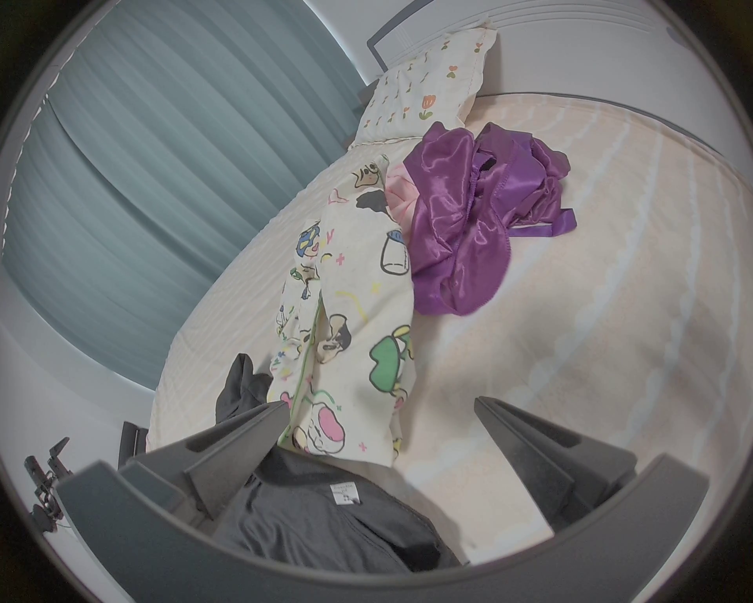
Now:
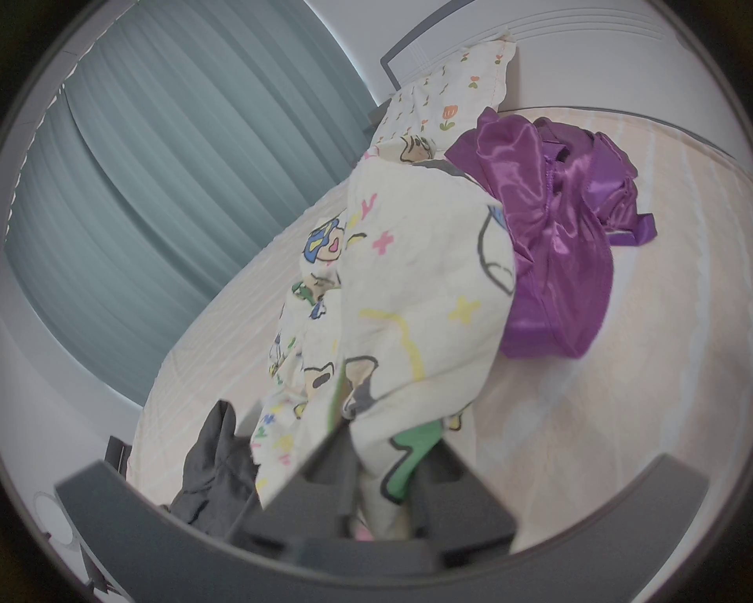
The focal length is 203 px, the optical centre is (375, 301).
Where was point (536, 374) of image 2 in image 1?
[441, 324]
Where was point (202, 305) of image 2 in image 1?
[205, 287]
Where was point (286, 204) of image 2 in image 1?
[281, 187]
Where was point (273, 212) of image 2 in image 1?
[269, 196]
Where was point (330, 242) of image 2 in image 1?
[313, 244]
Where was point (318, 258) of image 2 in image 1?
[305, 254]
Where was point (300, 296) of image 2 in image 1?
[296, 277]
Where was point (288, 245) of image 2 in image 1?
[284, 229]
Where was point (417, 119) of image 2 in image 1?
[400, 105]
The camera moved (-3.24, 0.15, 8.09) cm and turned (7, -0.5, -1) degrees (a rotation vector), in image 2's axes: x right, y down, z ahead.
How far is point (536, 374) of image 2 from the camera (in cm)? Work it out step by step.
Match in image 1: (441, 324)
Lens distortion: too large to triangulate
Depth by eye ~ 9.5 cm
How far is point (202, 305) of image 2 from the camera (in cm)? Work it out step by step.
Match in image 1: (205, 287)
Lens distortion: too large to triangulate
Depth by eye ~ 113.2 cm
